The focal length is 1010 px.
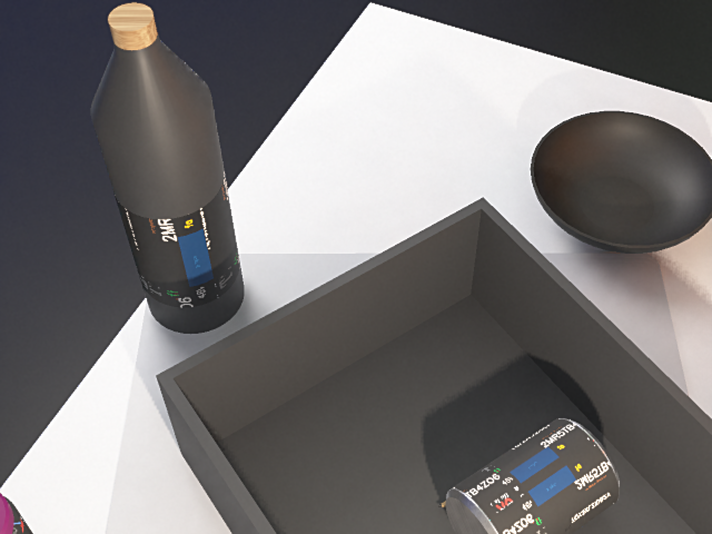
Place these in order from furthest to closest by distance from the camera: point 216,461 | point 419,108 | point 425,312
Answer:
point 419,108
point 425,312
point 216,461

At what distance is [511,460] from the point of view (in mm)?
727

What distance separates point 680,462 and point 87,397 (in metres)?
0.481

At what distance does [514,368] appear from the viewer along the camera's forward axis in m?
0.859

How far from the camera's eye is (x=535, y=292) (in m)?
0.803

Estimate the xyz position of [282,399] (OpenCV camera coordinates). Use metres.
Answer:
(-0.061, 0.110, 0.835)

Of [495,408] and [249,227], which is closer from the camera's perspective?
[495,408]

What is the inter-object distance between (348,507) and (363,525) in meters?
0.018

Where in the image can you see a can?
(537, 485)

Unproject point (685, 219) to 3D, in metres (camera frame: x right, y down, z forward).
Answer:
(0.309, -0.044, 0.942)

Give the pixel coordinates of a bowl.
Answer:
(623,181)

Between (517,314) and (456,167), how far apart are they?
0.218 meters

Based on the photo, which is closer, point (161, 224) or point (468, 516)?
point (468, 516)

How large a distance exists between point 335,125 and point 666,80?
130.6 cm

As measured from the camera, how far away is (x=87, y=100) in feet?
6.978

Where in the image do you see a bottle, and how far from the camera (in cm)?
[168,177], 73.3 cm

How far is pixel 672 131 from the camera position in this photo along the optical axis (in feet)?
3.213

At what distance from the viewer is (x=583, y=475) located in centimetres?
71.5

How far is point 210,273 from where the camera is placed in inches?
32.85

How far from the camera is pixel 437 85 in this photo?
1087mm
